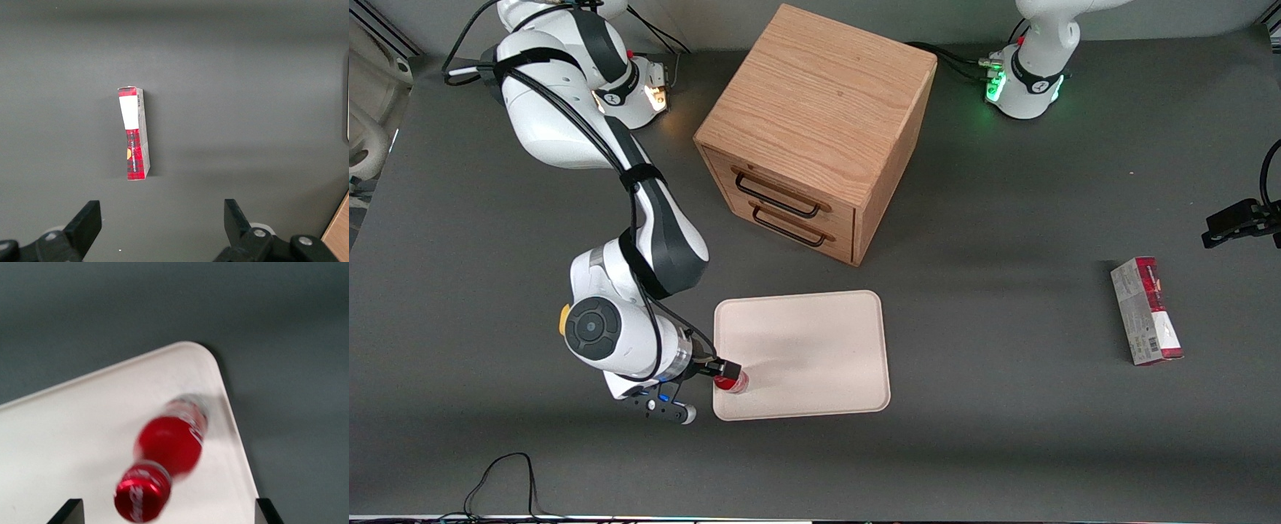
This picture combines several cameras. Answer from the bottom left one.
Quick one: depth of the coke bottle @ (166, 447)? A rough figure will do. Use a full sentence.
The image puts the coke bottle @ (166, 447) at a depth of 22 cm.
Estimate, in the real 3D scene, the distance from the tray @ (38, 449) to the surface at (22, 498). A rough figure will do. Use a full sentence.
The actual distance between the tray @ (38, 449) and the surface at (22, 498) is close to 7 cm.
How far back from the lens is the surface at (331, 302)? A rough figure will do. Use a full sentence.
The distance from the camera to the surface at (331, 302) comes out to 29 cm.
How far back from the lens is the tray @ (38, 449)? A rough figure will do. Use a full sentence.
The camera is separated from the tray @ (38, 449) by 35 cm.
